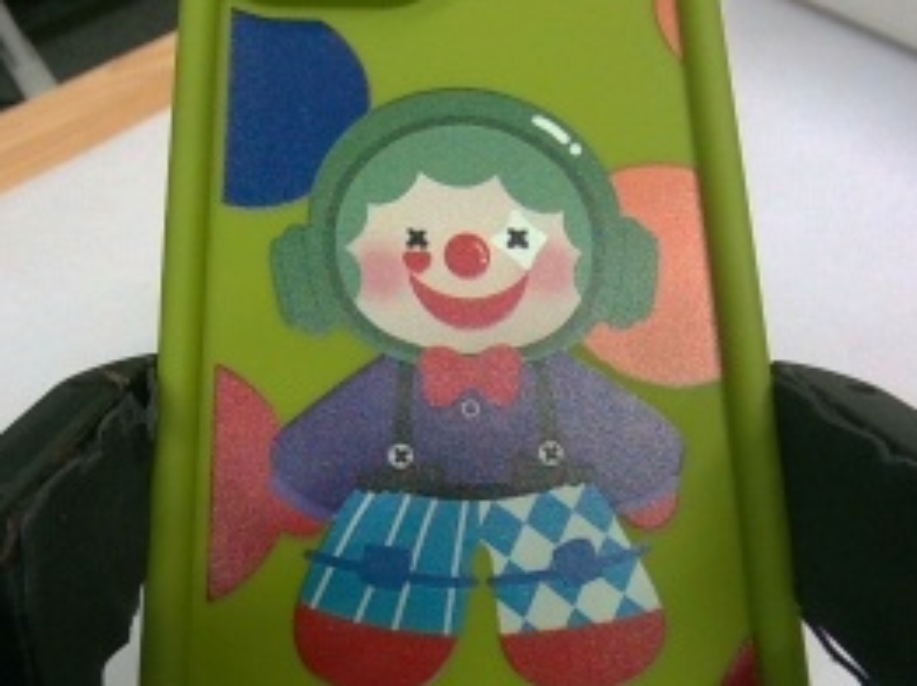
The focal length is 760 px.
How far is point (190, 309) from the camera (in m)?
0.087
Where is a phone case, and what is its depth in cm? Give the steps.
Pixel: (474, 610)
Edge pixels: (162, 378), (768, 378)
Apparent size = 768 − 162 = 606 px
Real size ≈ 6.9 cm
Distance from the camera = focal length × real size ÷ apparent size = 760 × 6.9 ÷ 606 = 8.7 cm
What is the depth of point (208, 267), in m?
0.089
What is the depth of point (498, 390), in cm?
8.7
